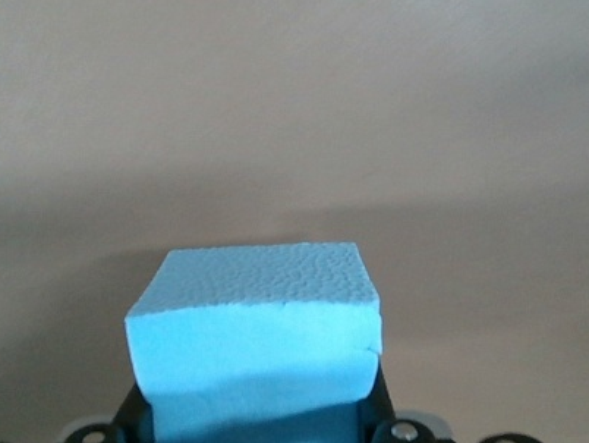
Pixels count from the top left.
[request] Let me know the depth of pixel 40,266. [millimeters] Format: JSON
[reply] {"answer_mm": 248}
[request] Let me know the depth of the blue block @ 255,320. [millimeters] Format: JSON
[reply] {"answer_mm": 133}
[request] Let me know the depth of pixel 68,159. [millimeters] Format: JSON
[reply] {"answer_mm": 238}
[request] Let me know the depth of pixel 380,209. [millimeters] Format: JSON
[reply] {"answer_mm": 251}
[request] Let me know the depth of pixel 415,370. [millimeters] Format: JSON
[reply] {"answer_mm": 269}
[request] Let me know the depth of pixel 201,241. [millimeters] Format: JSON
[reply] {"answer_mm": 250}
